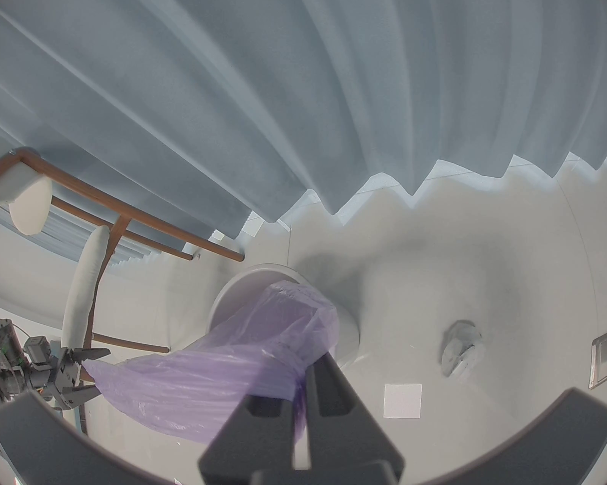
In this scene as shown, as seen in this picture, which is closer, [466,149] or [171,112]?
[171,112]

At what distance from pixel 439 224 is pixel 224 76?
0.504m

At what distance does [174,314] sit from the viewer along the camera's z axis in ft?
2.472

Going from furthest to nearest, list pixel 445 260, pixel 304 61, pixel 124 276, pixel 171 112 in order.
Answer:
1. pixel 124 276
2. pixel 445 260
3. pixel 171 112
4. pixel 304 61

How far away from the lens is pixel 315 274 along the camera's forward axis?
1.690 feet

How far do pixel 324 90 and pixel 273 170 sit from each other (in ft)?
0.800

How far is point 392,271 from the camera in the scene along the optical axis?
1.391ft

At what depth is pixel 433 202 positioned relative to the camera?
16.93 inches

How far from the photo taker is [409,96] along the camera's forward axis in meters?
0.216

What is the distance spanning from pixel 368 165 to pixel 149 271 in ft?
4.323

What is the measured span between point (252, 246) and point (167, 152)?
15.35 inches

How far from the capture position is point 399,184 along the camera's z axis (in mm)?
486

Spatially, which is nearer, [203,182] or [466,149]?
[466,149]

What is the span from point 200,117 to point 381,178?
456 millimetres

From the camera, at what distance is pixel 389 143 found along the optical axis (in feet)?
1.164

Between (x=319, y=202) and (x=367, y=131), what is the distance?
0.879ft

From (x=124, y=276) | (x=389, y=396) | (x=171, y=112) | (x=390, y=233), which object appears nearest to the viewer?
(x=171, y=112)

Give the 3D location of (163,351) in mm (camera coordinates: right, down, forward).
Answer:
(-602, 468, 671)

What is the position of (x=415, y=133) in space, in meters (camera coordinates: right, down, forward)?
(0.188, -0.183, 0.277)

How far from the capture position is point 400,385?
32.3cm

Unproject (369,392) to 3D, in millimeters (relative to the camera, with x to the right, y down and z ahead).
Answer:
(140, 319, 344)

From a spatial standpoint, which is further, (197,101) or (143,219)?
(143,219)

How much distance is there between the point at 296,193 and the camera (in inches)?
22.58
